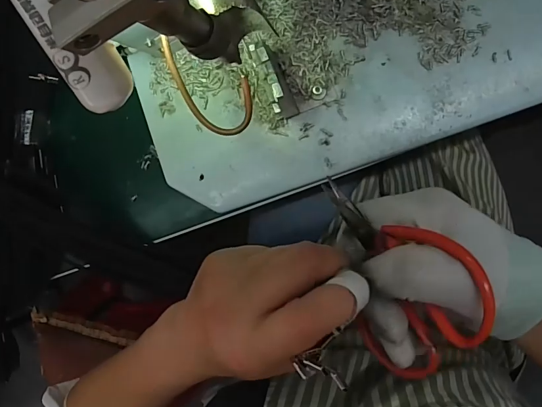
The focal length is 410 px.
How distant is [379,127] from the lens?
0.900ft

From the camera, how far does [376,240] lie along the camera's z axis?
0.197m

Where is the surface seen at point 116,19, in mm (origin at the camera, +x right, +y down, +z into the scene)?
(-39, -48, 91)

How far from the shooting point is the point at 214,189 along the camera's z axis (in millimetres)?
313

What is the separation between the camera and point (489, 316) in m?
0.156

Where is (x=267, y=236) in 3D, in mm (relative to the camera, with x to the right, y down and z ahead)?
(-5, 40, 487)

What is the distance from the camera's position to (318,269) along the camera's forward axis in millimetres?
171

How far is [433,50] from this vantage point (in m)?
0.257

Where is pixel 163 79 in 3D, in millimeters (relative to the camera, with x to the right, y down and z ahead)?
(-86, -101, 310)

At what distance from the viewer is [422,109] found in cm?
26.5

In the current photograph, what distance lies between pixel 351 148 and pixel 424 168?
20.8cm

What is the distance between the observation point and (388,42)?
0.265m

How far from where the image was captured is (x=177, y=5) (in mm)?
119
